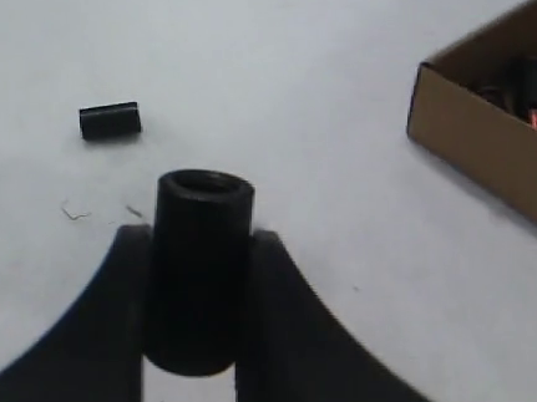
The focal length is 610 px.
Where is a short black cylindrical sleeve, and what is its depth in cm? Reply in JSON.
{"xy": [199, 273], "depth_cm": 10.5}
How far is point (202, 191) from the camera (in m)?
0.11
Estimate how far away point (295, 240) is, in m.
0.29
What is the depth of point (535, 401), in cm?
23.1
